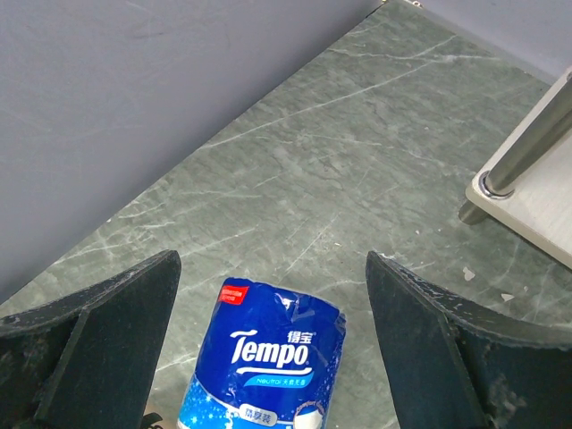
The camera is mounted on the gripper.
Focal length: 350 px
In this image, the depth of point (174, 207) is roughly 40.6 cm.
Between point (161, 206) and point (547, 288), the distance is 41.4 cm.
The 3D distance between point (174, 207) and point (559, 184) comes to 38.6 cm.
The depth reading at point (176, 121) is 41.6 cm.
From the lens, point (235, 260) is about 37.4 cm away.
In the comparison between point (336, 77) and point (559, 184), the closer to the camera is point (559, 184).
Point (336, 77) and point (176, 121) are 21.7 cm apart.
